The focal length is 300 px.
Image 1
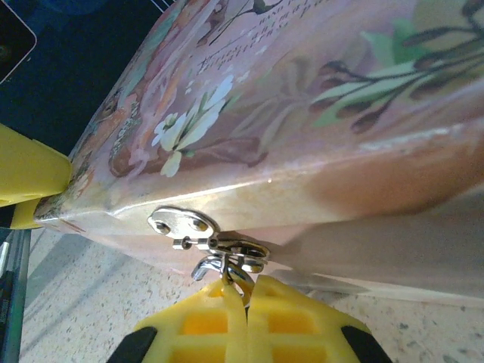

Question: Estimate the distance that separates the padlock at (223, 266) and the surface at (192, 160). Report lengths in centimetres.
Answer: 3.8cm.

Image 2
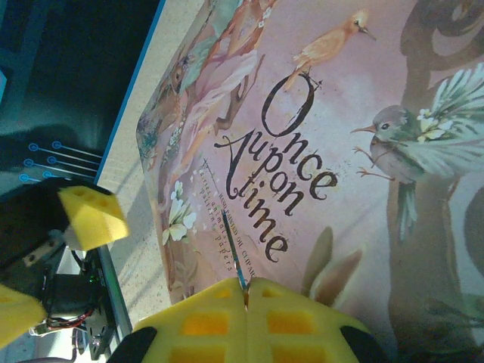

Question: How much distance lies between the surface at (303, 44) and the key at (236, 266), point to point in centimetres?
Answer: 9.1cm.

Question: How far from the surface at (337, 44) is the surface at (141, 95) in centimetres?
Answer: 51.6cm.

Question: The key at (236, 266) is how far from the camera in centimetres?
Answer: 11.7cm.

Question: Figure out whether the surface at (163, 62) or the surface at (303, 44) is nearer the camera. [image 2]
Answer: The surface at (303, 44).

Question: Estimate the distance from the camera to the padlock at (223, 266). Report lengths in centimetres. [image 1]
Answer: 8.9cm.

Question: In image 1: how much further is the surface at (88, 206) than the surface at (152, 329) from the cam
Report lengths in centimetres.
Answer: 3.4cm.

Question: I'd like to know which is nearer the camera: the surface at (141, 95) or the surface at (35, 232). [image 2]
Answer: The surface at (35, 232).

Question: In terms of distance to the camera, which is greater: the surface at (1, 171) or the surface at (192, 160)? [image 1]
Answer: The surface at (1, 171).

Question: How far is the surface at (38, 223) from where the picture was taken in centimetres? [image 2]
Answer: 23.8cm.

